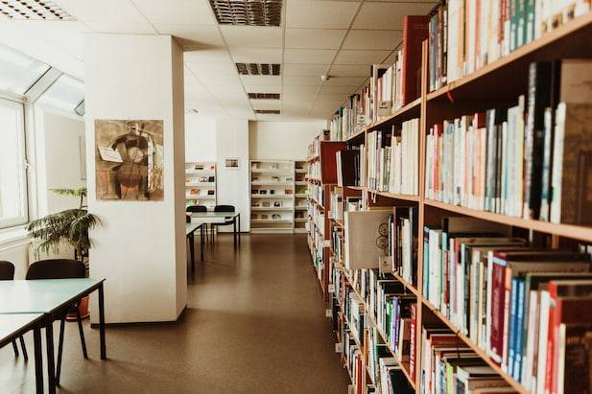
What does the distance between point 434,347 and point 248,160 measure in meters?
8.06

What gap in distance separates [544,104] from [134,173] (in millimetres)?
3417

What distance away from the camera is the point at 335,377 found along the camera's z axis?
110 inches

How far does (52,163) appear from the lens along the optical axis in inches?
207

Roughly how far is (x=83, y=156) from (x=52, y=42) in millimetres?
2724

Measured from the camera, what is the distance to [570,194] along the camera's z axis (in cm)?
73

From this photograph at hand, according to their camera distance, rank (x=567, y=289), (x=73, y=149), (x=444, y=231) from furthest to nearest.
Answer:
1. (x=73, y=149)
2. (x=444, y=231)
3. (x=567, y=289)

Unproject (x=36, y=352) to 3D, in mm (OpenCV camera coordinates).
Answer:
(-1475, 885, 2086)

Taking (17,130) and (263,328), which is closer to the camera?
(263,328)

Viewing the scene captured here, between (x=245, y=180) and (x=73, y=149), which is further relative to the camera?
(x=245, y=180)

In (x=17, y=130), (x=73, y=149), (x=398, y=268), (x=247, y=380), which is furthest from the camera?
(x=73, y=149)

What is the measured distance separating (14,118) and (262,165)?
211 inches

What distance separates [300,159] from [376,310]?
7.53 m

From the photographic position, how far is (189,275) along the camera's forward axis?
5.43 m

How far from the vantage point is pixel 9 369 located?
9.18ft

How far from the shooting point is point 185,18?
3.04 m

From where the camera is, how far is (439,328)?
140cm

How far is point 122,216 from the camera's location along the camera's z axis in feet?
11.6

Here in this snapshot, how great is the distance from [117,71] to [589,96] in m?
3.66

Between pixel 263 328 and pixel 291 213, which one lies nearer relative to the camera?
pixel 263 328

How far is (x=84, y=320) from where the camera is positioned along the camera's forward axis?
383 centimetres

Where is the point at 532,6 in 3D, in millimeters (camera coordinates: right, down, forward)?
(523, -421, 808)

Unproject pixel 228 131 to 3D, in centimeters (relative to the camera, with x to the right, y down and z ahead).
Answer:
(-165, -160, 898)
